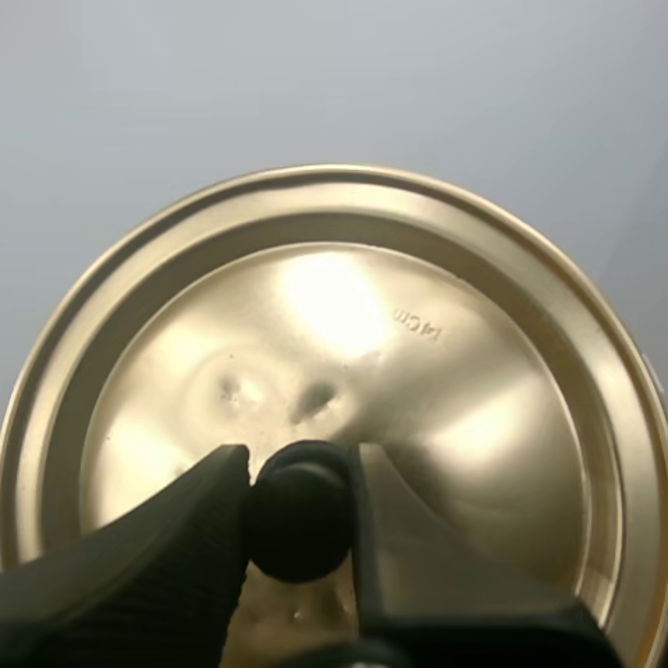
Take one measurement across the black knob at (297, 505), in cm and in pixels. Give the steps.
Real size ≈ 3.0 cm
Opposite edges: (297, 444), (297, 582)
Apparent size = 582 - 444 = 138 px
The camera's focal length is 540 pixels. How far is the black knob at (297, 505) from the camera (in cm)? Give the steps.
Distance from the camera = focal length * real size / apparent size = 540 * 3.0 / 138 = 11.7 cm
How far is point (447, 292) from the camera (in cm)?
14.6
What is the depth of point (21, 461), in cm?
14.5
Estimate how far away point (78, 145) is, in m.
0.413
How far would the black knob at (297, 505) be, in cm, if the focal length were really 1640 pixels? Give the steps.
Distance from the camera = focal length * real size / apparent size = 1640 * 3.0 / 138 = 35.7 cm
